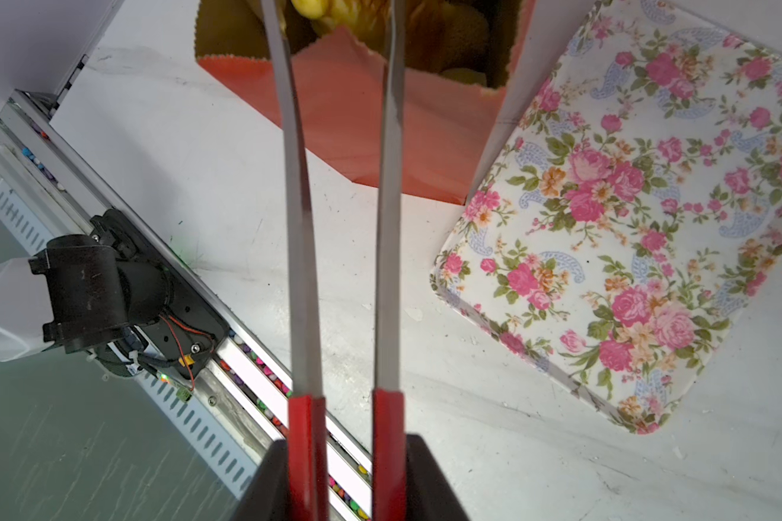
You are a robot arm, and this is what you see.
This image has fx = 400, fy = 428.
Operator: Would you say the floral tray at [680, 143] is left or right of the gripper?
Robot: Right.
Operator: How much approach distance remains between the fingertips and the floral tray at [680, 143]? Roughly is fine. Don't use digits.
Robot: Two hundred seventy-one millimetres.
